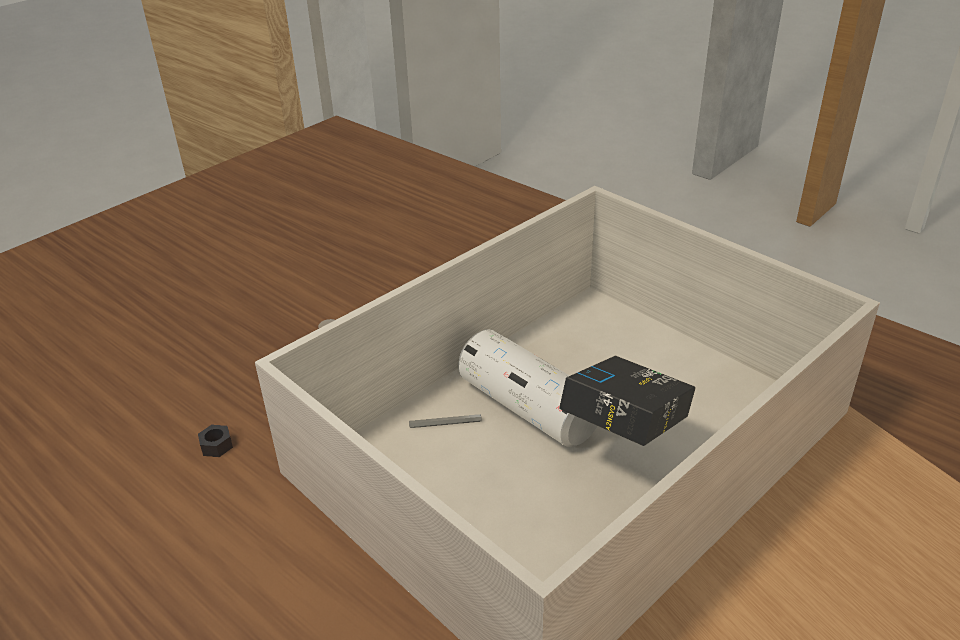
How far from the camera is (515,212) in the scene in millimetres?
1083

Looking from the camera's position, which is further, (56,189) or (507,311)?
(56,189)

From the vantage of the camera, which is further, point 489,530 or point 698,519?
point 489,530

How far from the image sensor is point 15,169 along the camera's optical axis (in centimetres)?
271.6

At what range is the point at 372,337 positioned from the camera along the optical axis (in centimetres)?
72.6

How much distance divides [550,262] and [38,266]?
607mm

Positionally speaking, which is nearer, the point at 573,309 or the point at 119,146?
the point at 573,309

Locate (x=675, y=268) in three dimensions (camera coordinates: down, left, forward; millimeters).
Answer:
(-50, -189, 833)

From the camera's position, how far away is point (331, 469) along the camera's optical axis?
635 mm

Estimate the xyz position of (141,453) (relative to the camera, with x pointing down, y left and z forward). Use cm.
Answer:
(11.7, 29.6, 75.2)

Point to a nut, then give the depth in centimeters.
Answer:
(217, 445), 73.8 centimeters

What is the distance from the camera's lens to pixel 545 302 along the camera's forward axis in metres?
0.887

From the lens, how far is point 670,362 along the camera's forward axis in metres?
0.827

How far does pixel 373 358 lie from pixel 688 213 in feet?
5.879

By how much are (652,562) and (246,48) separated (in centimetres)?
130.0

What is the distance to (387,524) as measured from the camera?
1.969 feet

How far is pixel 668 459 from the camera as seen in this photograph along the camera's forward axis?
0.723 m

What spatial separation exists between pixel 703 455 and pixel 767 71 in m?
2.247
